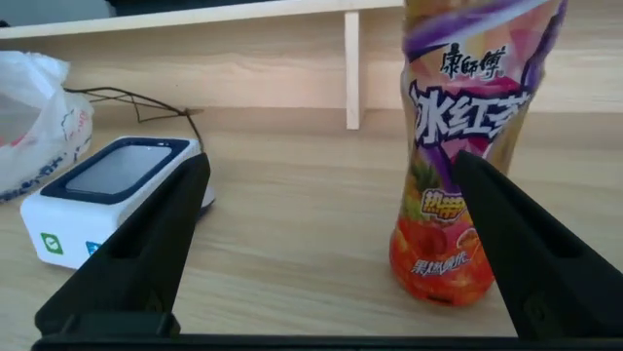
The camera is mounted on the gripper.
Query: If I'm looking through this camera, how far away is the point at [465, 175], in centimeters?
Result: 11.4 centimeters
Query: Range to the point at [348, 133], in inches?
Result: 17.5 inches
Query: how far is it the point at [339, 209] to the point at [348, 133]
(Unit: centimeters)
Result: 17.9 centimeters
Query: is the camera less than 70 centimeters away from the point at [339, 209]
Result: yes
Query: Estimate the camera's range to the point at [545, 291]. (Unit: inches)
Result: 2.9 inches
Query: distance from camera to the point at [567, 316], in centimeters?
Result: 6.8 centimeters
